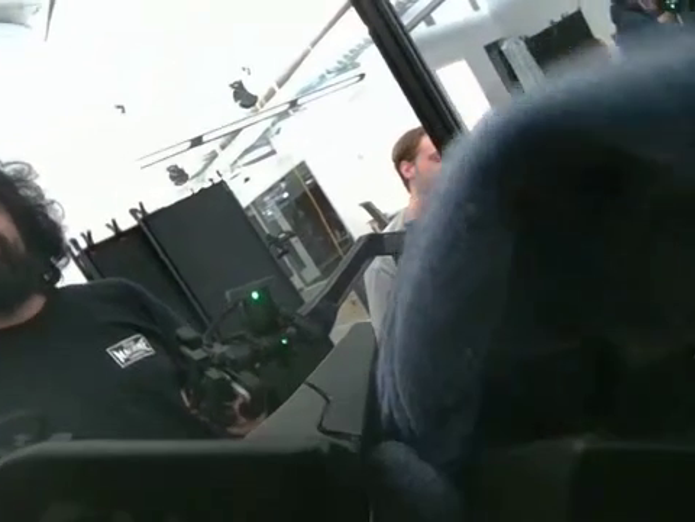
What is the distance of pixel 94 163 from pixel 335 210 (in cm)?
227.8

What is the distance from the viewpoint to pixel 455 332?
0.239 ft

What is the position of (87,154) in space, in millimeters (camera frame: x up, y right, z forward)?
(836, -2043, 3656)

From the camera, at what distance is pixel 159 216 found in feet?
7.300

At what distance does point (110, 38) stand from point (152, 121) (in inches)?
30.54

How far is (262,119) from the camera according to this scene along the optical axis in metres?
5.069

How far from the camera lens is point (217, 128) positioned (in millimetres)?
4566

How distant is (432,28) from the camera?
16.329 feet

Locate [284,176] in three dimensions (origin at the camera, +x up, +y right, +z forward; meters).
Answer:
(0.907, -0.676, 5.039)

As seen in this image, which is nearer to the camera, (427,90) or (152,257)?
(427,90)

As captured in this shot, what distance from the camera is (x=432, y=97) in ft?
1.983

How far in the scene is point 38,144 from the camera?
3403 mm

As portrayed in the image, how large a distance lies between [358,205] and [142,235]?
10.049 ft

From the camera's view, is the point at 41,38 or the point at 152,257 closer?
the point at 152,257

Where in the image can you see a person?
(45, 361)

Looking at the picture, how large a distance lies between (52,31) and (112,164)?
1040mm

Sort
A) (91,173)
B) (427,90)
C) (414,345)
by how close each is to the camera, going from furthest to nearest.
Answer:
(91,173)
(427,90)
(414,345)

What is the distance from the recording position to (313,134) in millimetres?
5083
